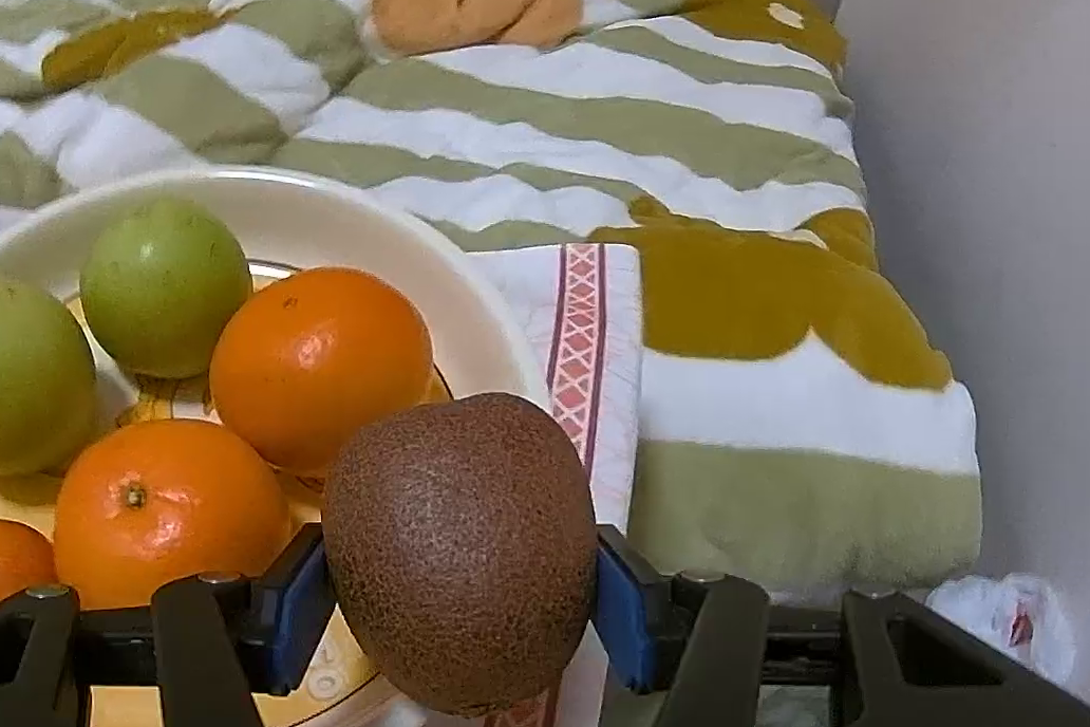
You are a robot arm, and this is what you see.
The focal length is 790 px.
> Pick the item nearer the photo's right edge: the orange at (165, 502) or the kiwi at (457, 516)?
the kiwi
> Reading the scene right to left like a line of text, which comes first, the kiwi at (457, 516) or the orange at (165, 502)?
the kiwi
